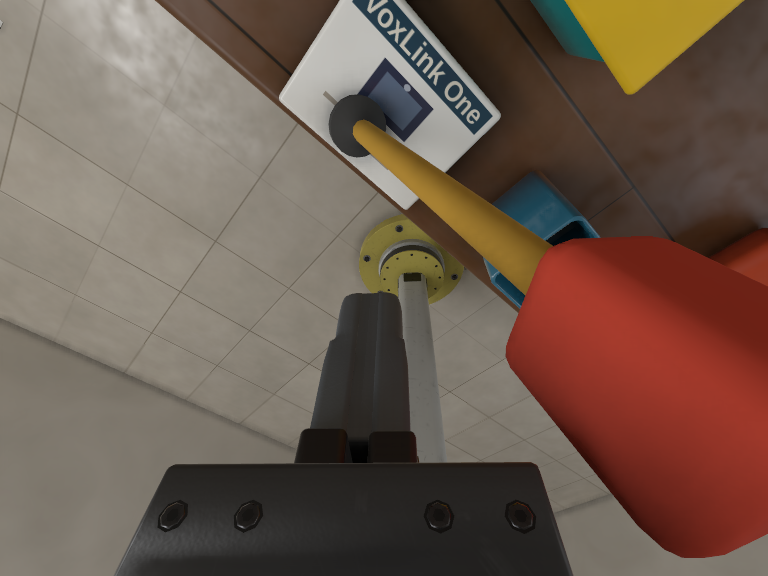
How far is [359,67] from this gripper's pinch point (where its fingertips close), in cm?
21.6

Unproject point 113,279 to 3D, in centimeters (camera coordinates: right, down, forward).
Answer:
(-101.8, -3.2, 135.1)

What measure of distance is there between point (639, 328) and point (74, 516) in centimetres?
187.0

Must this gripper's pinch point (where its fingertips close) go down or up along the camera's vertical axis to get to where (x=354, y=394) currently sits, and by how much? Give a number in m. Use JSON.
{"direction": "down", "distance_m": 0.019}

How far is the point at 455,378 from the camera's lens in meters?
1.643

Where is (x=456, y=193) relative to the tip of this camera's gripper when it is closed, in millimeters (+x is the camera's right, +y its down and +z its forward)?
(32, -45, 10)

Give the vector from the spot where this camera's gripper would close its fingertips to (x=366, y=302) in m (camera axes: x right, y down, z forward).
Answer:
(-0.002, -0.003, -0.010)

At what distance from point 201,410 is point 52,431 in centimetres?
56.2

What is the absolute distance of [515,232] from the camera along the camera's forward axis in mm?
112

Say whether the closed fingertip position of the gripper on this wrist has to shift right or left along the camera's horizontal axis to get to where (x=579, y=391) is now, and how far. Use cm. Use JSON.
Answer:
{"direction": "right", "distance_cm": 4.3}

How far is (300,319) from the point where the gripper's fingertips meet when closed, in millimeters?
1366

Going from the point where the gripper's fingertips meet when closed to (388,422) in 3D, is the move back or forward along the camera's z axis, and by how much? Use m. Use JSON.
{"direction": "back", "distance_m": 0.047}

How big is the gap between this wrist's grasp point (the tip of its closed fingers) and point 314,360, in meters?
1.528

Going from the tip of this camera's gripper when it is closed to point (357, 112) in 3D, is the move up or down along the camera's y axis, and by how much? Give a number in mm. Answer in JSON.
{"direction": "up", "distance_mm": 137}

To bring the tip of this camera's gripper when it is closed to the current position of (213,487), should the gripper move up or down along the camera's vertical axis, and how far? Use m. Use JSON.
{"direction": "down", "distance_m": 0.027}

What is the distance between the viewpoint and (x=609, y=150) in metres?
0.320

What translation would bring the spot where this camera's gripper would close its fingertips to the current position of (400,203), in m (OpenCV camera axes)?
(0.019, -0.085, 0.196)

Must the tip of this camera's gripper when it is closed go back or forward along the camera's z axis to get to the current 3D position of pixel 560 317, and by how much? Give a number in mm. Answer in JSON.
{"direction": "back", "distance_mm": 55}

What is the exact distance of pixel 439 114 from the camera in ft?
0.922

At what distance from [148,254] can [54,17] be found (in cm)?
67.6
